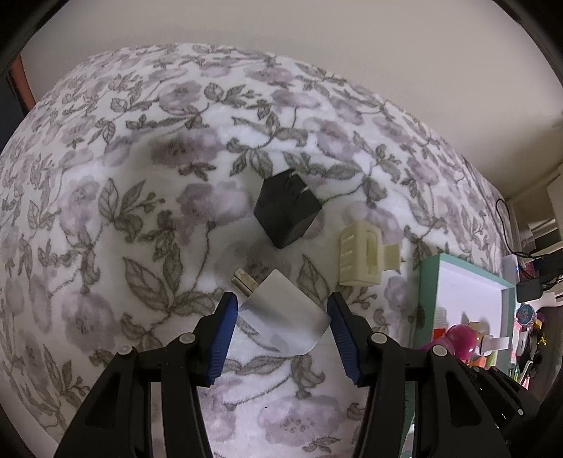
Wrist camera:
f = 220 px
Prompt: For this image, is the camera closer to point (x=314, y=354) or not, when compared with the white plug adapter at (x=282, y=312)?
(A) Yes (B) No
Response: (B) No

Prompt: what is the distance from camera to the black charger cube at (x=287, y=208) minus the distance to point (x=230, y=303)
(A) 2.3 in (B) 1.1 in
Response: (B) 1.1 in

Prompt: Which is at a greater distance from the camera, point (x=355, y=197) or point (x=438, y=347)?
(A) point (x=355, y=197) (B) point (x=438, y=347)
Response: (A) point (x=355, y=197)

